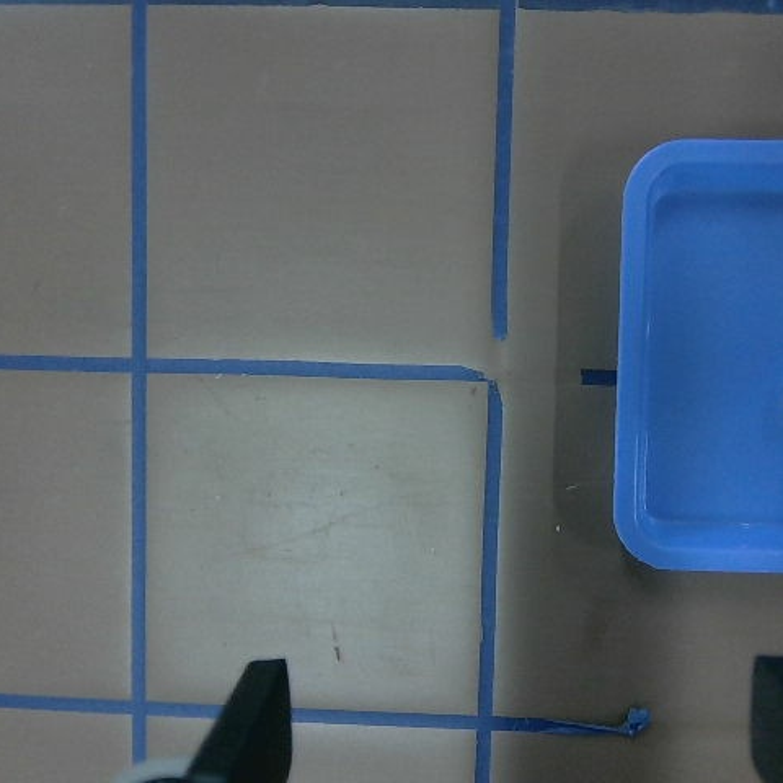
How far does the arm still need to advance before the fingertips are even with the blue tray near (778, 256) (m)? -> 0.35 metres.
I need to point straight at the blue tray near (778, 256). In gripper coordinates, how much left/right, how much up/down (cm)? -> 19 centimetres right and 11 centimetres up.
